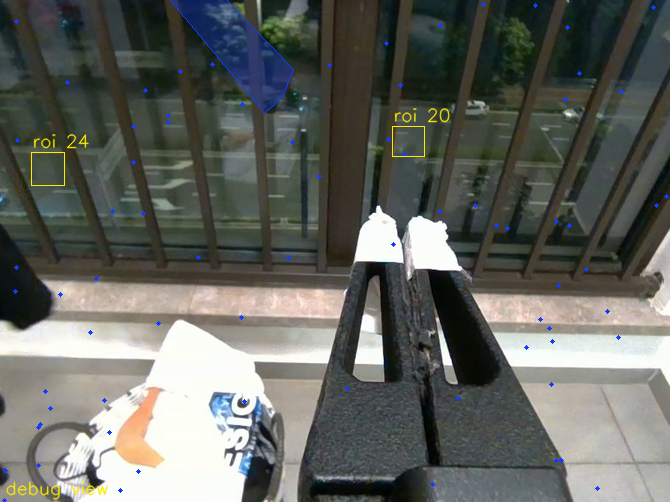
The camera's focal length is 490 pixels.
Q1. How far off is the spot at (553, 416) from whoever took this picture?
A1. approximately 47.1 inches

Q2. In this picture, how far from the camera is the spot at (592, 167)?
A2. approximately 39.1 inches

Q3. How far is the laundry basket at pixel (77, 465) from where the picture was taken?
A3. approximately 32.8 inches

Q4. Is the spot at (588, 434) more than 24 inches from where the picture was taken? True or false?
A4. true

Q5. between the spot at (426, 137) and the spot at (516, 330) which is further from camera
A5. the spot at (516, 330)

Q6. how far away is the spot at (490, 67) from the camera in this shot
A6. approximately 33.1 inches

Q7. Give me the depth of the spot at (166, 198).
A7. approximately 42.1 inches

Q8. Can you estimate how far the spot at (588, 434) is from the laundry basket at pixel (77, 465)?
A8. approximately 43.4 inches

